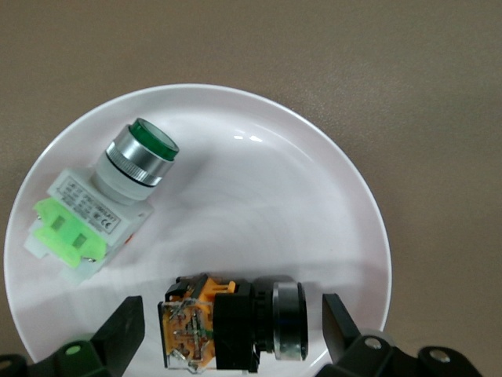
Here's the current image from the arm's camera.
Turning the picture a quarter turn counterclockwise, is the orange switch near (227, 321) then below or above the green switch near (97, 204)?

above

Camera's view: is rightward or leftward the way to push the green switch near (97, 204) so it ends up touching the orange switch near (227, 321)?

rightward

